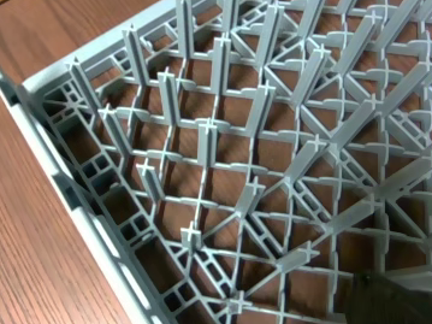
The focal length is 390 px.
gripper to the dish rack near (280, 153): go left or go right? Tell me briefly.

Confirmed: right.

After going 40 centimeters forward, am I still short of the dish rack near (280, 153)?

No.

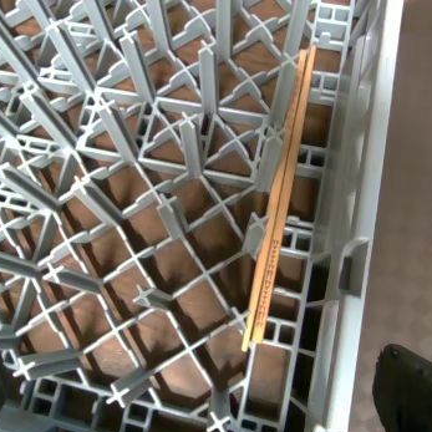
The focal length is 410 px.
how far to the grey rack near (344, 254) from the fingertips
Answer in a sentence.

That's about 16.1 centimeters.

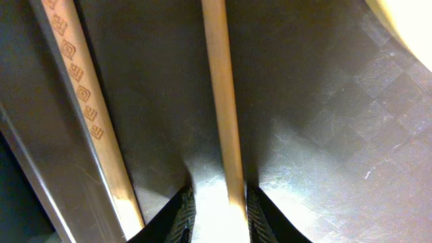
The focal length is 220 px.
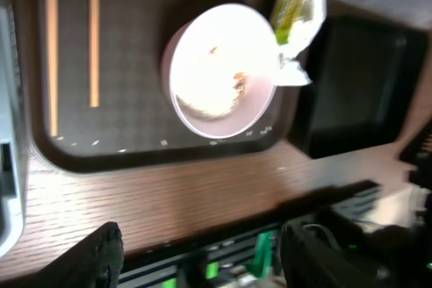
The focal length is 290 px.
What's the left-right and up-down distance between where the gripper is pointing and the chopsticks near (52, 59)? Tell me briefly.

11.3 centimeters left and 3.1 centimeters up in the gripper's frame.

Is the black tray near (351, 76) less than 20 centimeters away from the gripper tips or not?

No.

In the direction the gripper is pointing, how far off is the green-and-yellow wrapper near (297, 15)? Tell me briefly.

23.2 centimeters more.

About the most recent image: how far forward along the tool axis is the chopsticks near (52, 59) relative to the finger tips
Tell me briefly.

About 15.3 centimeters along the axis.

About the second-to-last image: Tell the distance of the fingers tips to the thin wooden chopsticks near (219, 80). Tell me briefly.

My estimate: 5.2 centimeters.

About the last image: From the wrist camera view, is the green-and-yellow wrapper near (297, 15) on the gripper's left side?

No.

